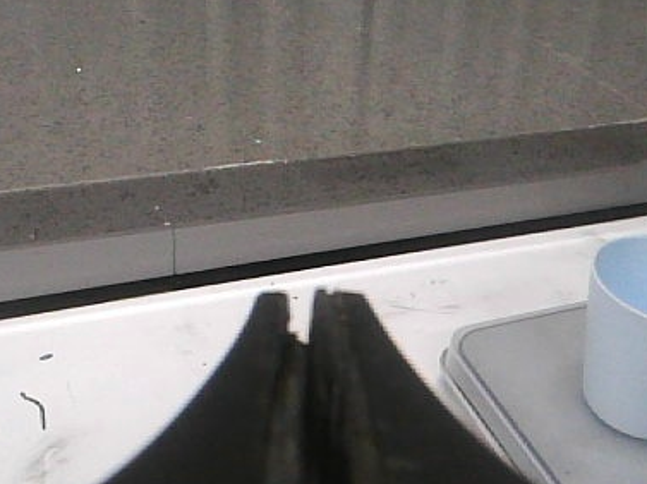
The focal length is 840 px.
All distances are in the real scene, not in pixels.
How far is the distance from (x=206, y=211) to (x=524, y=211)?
0.260 m

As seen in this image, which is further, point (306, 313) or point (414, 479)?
point (306, 313)

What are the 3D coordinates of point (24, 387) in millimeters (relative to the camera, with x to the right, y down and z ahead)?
(-178, 86, 514)

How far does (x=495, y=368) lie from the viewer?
486 millimetres

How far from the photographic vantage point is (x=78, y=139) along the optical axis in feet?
1.896

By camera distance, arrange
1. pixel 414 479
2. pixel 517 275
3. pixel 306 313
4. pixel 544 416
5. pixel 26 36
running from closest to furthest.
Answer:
pixel 414 479 → pixel 544 416 → pixel 306 313 → pixel 517 275 → pixel 26 36

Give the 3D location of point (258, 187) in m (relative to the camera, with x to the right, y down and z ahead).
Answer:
(-0.044, -0.037, 0.571)

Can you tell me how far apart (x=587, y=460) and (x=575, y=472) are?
11mm

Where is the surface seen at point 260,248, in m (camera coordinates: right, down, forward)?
(-0.046, 0.004, 0.610)

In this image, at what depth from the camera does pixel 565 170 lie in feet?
2.133

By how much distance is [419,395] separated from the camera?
0.094 metres

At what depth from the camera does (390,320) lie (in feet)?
1.906

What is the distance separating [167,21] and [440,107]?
0.996ft

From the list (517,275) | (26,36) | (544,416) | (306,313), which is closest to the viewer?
(544,416)

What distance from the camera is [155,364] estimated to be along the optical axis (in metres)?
0.535

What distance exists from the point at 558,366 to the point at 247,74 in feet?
1.152

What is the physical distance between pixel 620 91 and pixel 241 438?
0.673 meters

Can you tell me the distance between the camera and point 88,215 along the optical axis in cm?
54.3

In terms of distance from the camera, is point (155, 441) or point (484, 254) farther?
point (484, 254)

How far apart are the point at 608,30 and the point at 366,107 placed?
0.324m

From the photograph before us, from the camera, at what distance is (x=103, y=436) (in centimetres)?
48.5

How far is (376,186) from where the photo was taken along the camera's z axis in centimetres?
60.2

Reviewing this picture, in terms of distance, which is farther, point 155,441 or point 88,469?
point 88,469
